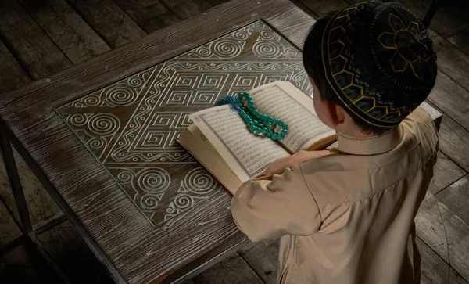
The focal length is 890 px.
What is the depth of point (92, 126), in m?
2.021
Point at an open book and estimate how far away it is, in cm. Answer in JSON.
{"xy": [246, 147], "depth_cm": 193.5}
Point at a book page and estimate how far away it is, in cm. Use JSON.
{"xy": [238, 142], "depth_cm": 194.1}
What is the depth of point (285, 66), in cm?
219.5
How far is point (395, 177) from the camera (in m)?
1.605
